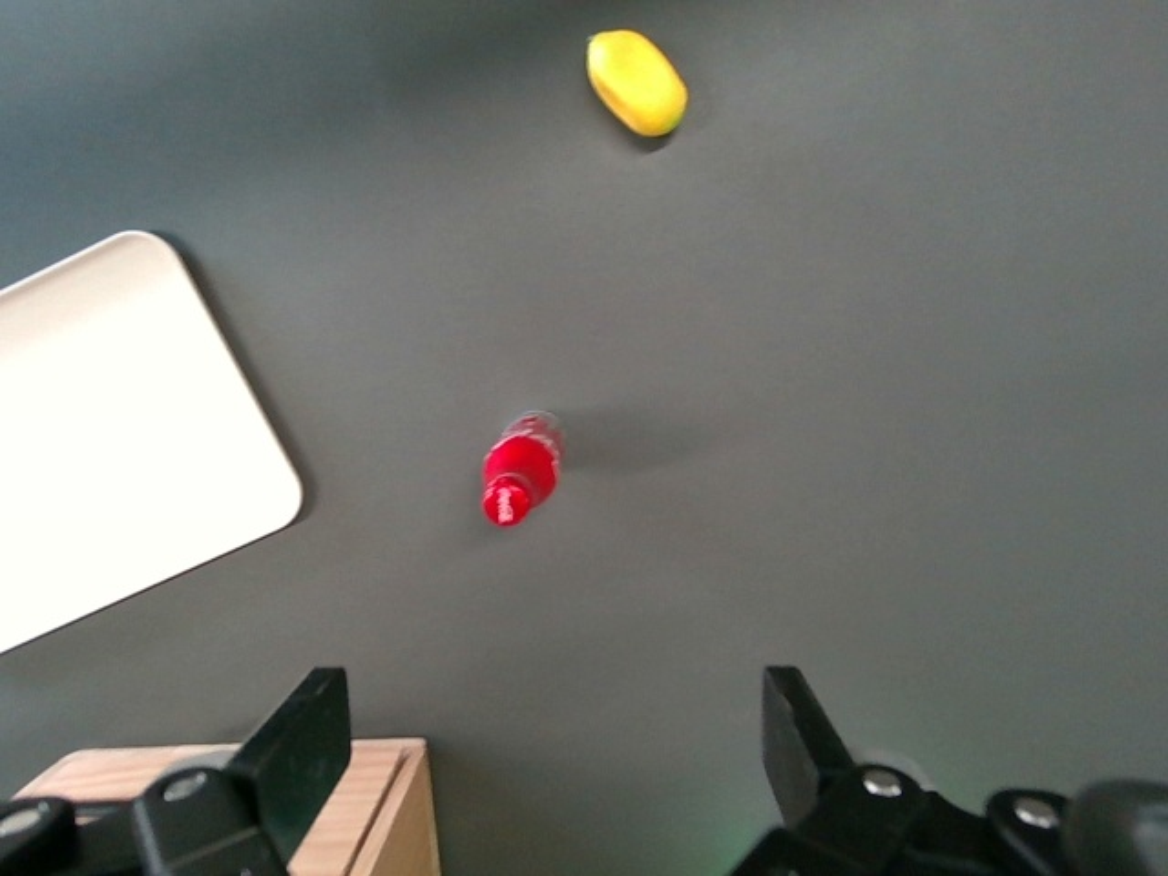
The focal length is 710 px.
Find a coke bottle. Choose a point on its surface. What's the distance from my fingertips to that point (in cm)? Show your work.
Where the fingertips would meet: pixel (548, 680), depth ~ 15.5 cm
Coke bottle: pixel (517, 471), depth ~ 43.7 cm
Forward = object depth - fingertip depth = 43.7 - 15.5 = 28.2 cm
Right of the fingertips ~ -3.7 cm
Down from the fingertips ~ -3.3 cm
Straight-line distance = sqrt(forward**2 + right**2 + down**2) = sqrt(28.2**2 + (-3.7)**2 + (-3.3)**2) = 28.6 cm
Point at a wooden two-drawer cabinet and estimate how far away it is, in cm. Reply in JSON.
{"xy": [342, 827], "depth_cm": 53.1}
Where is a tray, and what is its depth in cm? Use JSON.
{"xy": [110, 420], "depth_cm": 58.1}
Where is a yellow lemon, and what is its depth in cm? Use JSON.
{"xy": [636, 83], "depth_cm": 50.0}
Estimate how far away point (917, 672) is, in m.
0.63
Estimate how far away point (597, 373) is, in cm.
57.9
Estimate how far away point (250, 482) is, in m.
0.59
